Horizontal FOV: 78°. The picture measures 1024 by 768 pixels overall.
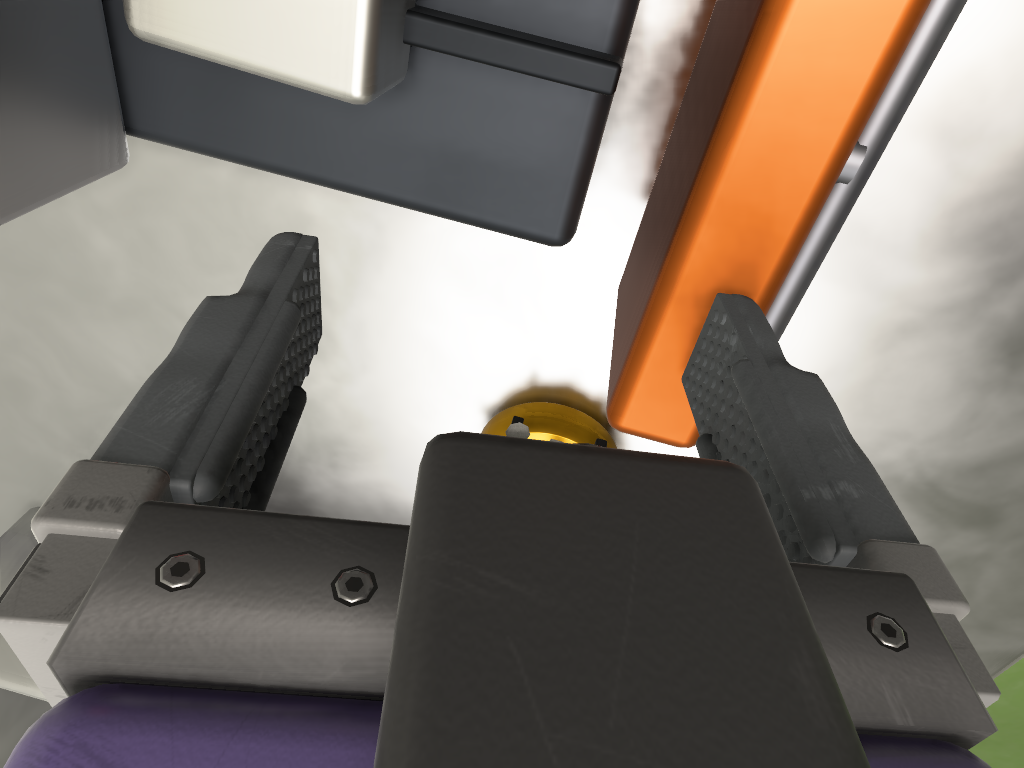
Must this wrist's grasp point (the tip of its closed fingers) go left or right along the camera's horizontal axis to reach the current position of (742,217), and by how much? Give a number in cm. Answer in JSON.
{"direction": "right", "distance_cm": 5.2}

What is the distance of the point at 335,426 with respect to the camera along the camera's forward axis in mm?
400

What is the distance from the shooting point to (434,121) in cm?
23.3

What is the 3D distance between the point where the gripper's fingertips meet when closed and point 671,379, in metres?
0.049

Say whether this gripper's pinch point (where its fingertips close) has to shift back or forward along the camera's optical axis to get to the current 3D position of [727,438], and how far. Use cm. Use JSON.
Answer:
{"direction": "back", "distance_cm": 1.9}

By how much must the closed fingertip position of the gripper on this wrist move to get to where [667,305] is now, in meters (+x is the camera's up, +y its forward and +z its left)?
(0.002, 0.003, -0.039)

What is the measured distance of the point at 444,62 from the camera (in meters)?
0.220

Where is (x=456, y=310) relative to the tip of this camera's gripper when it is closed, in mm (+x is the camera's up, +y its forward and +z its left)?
(21, 175, 30)

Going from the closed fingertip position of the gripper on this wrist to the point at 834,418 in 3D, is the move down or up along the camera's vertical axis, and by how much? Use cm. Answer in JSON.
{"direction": "down", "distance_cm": 2.4}

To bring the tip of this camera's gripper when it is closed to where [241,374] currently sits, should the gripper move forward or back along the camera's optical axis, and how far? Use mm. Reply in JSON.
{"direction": "back", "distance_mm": 53}

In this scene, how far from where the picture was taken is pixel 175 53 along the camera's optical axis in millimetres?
235

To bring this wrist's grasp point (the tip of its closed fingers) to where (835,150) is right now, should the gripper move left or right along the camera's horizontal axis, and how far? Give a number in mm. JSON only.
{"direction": "right", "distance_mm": 67}

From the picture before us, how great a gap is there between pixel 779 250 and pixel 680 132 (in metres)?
0.064

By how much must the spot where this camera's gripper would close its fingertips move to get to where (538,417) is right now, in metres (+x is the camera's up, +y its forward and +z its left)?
(-0.036, 0.186, -0.014)

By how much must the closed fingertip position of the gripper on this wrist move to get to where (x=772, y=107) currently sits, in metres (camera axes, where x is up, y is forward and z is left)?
(0.039, -0.028, -0.053)

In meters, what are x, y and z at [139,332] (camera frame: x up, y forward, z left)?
(0.031, 0.383, 0.226)

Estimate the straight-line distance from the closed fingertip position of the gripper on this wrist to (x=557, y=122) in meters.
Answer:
0.103

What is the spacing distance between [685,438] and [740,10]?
10.9 centimetres

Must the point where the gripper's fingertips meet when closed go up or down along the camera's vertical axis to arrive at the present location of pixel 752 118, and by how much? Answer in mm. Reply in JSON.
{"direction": "up", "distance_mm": 38}

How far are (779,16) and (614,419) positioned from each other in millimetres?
106
